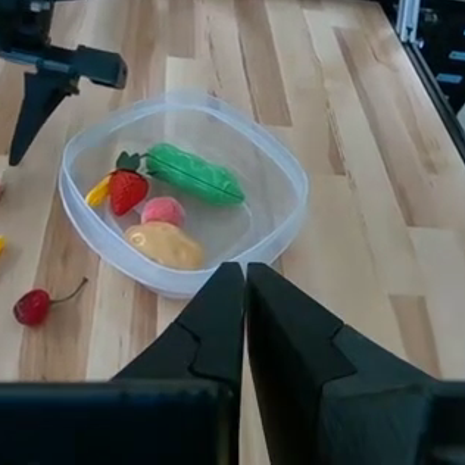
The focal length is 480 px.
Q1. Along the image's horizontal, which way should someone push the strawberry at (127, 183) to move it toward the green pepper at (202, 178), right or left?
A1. right

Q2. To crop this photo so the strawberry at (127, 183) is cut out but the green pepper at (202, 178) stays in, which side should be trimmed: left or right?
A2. left

